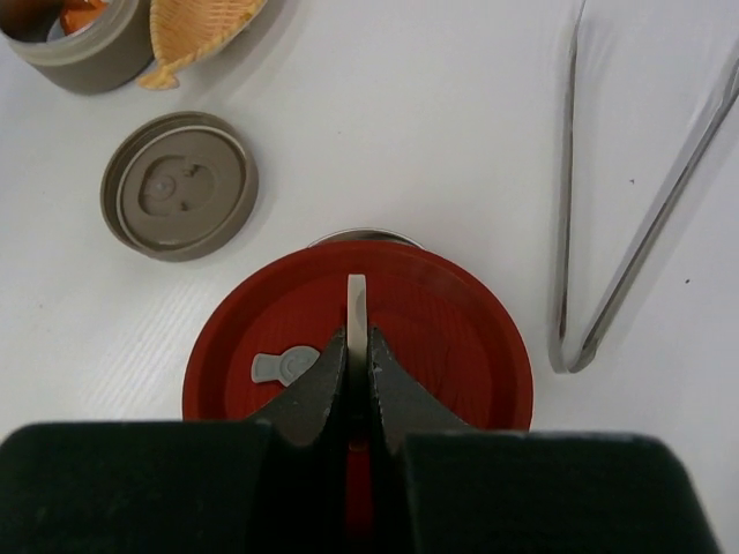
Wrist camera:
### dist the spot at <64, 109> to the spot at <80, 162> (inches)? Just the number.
2.4

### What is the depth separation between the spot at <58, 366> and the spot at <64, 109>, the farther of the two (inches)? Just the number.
2.7

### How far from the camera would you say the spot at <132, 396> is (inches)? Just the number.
12.0

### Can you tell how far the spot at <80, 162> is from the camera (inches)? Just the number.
14.5

